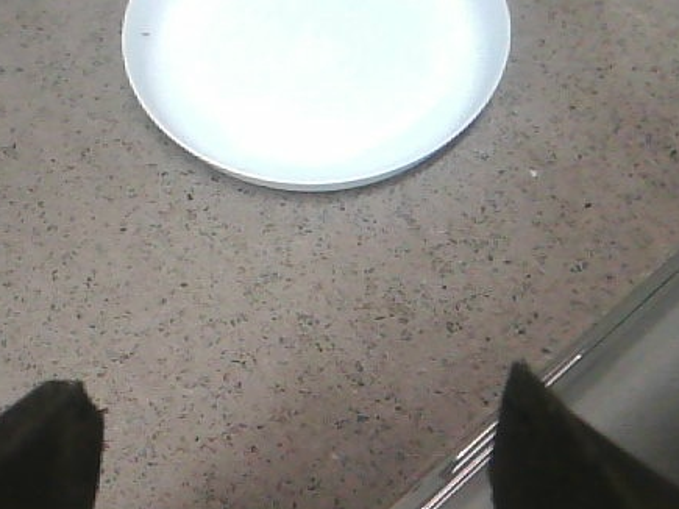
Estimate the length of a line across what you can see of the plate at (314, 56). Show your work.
Real size ≈ 17.8 cm
Edges: (125, 56), (506, 56)
Apparent size = 506 - 125 = 381 px
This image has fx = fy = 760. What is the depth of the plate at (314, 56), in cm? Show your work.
Distance = focal length × real size / apparent size = 760 × 17.8 / 381 = 35.5 cm
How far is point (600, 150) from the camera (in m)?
0.350
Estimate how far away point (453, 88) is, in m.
0.362
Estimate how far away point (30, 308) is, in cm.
32.5
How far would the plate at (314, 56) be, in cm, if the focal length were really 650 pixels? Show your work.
Distance = focal length × real size / apparent size = 650 × 17.8 / 381 = 30.4 cm
